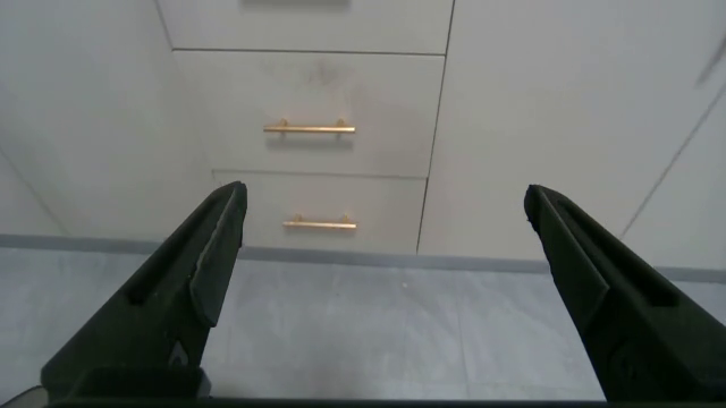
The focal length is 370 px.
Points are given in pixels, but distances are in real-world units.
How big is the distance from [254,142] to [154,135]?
0.575 ft

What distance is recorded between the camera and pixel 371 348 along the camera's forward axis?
757 mm

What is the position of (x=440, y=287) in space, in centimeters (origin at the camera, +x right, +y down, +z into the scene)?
(18.4, 19.4, 85.1)

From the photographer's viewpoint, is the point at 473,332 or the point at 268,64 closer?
the point at 268,64

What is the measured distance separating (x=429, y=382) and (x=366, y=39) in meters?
0.626

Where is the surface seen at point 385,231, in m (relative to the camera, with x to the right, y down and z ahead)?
(0.053, 0.062, 0.793)

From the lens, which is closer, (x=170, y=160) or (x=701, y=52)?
(x=701, y=52)

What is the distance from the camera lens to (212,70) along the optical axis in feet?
1.815

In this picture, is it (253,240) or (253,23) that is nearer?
(253,23)

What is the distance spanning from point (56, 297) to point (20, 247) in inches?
9.61

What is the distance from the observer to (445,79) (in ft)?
1.810

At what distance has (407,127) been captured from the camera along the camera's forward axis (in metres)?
0.612

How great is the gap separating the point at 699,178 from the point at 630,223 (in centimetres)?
13.9

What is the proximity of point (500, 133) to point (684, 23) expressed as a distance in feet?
0.864

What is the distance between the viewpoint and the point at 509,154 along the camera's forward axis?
2.114 feet

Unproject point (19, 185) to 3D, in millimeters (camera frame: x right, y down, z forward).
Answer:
(-697, -36, 757)

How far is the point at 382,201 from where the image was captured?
0.730m

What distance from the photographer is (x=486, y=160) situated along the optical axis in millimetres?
654

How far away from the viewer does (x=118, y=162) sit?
696 mm

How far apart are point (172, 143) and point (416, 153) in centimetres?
43.0

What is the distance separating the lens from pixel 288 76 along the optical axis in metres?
0.556
